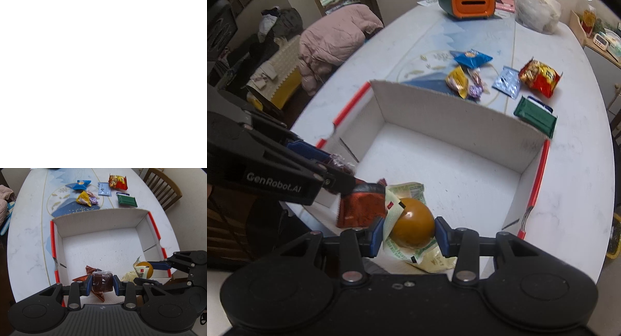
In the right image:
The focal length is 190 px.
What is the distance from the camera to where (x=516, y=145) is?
240 mm

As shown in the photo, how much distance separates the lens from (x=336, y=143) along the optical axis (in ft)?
0.893

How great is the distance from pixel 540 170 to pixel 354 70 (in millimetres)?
519

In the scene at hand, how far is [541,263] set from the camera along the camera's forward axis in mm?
56

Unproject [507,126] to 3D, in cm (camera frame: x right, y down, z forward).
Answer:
(12.5, -6.5, 22.2)

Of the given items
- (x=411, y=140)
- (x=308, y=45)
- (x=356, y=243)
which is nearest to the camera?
(x=356, y=243)

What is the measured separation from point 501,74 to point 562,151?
21.9cm

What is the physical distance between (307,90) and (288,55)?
2.444 ft

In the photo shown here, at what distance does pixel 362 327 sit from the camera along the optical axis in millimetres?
36

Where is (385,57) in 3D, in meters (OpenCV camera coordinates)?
(-0.072, -0.346, 0.481)

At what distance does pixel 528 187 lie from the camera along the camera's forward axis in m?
0.204

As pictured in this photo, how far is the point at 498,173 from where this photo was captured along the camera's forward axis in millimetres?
294

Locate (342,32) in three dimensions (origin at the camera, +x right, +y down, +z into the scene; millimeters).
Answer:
(-379, -802, 807)

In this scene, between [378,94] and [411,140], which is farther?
[411,140]

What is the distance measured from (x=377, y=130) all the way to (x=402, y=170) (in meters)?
0.099

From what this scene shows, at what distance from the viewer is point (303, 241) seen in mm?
78

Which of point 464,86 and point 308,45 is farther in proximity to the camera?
point 308,45

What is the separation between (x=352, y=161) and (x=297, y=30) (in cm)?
203.0

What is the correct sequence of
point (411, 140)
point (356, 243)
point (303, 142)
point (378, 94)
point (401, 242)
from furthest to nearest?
point (411, 140)
point (378, 94)
point (303, 142)
point (401, 242)
point (356, 243)

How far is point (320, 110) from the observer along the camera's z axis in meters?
0.434

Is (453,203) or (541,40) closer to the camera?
(453,203)

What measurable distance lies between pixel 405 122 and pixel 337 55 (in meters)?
0.884

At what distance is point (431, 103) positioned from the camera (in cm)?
26.5
